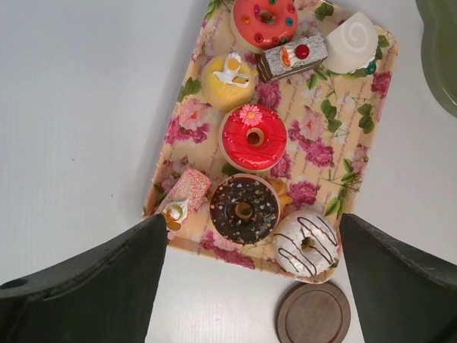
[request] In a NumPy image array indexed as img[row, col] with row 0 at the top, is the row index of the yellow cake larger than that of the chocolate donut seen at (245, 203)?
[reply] no
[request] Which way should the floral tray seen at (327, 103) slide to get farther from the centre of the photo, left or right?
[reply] right
